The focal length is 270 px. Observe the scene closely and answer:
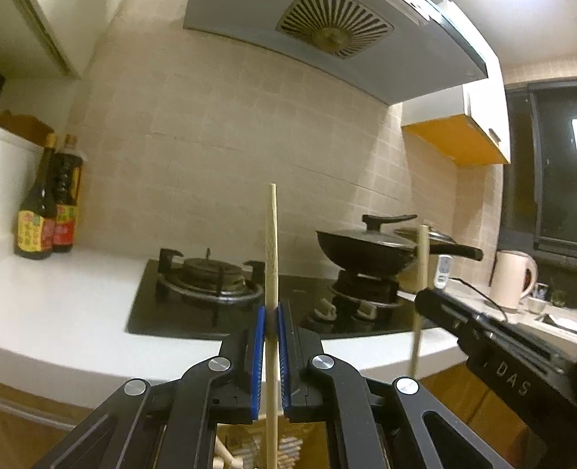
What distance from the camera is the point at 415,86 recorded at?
2.728ft

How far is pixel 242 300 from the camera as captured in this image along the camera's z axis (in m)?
0.47

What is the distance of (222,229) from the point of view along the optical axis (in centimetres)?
79.8

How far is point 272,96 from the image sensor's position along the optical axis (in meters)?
0.82

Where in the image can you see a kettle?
[512, 278]

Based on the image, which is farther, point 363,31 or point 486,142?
point 486,142

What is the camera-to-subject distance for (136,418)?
4.8cm

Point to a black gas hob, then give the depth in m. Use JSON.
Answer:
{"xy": [220, 300], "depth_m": 0.446}

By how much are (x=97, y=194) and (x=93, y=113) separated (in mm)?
250

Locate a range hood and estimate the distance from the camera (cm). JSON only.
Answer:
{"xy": [316, 27], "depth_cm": 64.2}

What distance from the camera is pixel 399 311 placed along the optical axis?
584 mm

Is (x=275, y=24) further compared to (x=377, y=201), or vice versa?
(x=377, y=201)

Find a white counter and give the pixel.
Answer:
(31,296)

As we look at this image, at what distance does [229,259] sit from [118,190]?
0.40 meters

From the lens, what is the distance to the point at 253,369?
0.07 metres

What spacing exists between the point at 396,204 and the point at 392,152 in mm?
224

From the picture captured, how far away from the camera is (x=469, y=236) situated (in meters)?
1.21

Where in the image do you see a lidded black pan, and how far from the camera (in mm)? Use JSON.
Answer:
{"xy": [374, 247], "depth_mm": 594}

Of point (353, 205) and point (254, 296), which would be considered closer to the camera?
point (254, 296)

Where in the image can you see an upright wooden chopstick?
[271,239]

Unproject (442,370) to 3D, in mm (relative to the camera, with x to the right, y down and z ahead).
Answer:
(301, 256, 410)

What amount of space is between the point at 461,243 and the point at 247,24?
139.5cm

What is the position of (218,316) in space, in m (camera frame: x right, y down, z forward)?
(-0.103, 0.122, 0.379)
